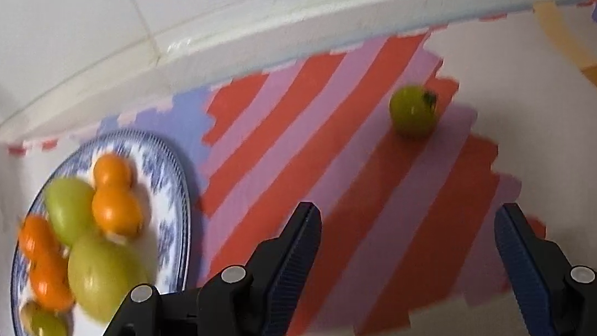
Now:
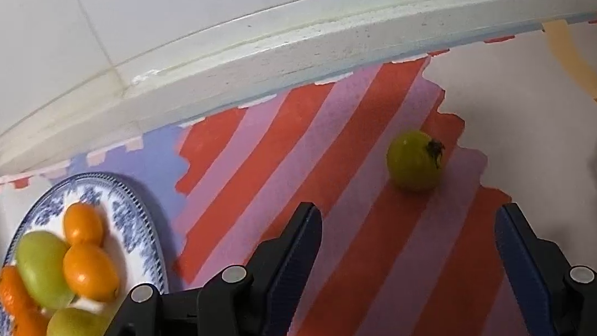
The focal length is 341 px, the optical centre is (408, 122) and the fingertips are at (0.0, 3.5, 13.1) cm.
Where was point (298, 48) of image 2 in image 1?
[316, 21]
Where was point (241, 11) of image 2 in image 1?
out of view
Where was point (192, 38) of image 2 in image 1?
[223, 11]
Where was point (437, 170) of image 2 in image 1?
[432, 116]
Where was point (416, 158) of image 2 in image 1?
[414, 107]
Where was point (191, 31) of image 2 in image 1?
[222, 5]
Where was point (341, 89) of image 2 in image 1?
[352, 57]
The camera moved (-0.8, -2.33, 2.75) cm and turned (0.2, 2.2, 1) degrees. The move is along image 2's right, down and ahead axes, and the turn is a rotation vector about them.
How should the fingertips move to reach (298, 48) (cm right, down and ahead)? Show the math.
Match in image 1: (316, 21)
Lens distortion: too large to triangulate
Depth ≈ 18.9 cm
Right of the camera ≈ -6.4 cm
Down from the camera ≈ -4.3 cm
From the fingertips = (right, down, depth) - fingertips = (-6.4, -4.3, 18.9) - (0.0, 3.5, 13.1) = (-6.4, -7.8, 5.8) cm
Between the fingers? no
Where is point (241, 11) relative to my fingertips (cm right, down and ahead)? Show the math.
Match in image 1: out of view, so can't triangulate
Depth ≈ 17.3 cm
Right of the camera ≈ -9.7 cm
Down from the camera ≈ -6.4 cm
From the fingertips = (right, down, depth) - fingertips = (-9.7, -6.4, 17.3) - (0.0, 3.5, 13.1) = (-9.7, -9.9, 4.2) cm
Between the fingers? no
